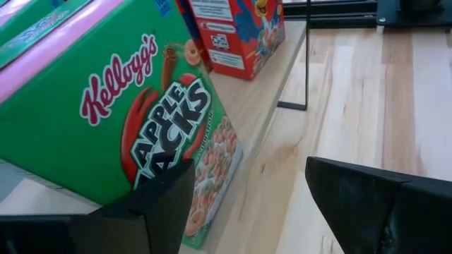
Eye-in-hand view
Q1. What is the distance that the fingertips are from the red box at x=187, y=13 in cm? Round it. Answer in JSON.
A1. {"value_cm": 14}

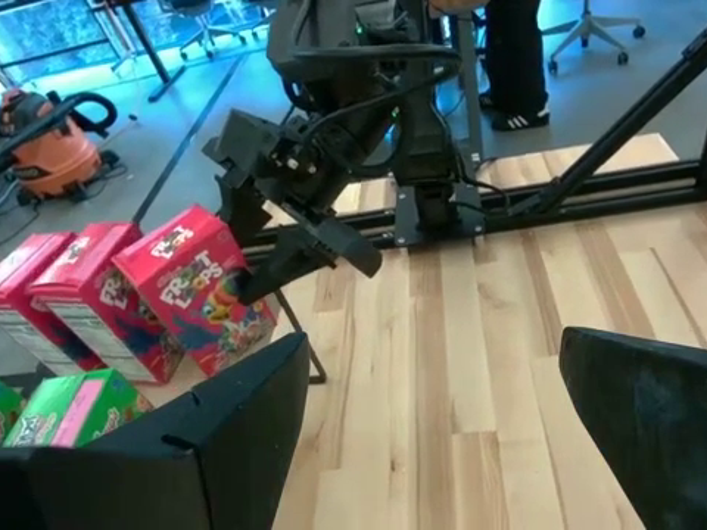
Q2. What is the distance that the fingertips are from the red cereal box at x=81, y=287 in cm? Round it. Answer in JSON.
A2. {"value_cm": 30}

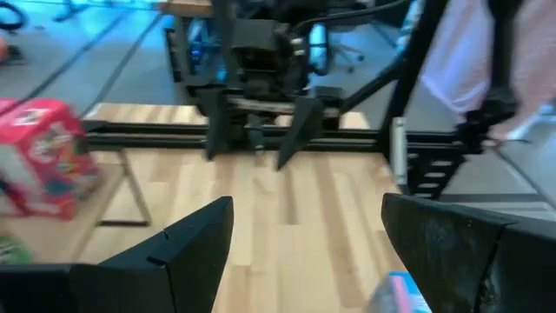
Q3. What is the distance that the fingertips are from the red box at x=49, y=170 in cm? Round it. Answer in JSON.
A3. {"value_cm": 31}

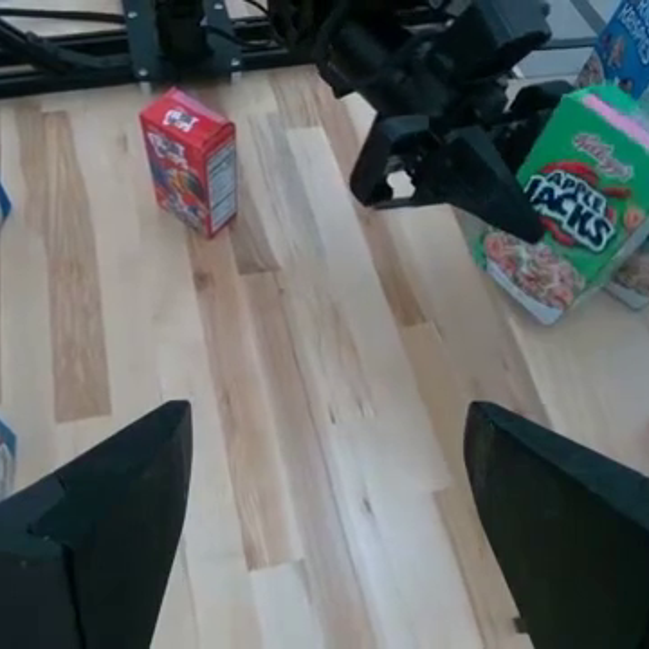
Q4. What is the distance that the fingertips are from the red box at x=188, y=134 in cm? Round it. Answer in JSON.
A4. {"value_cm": 43}

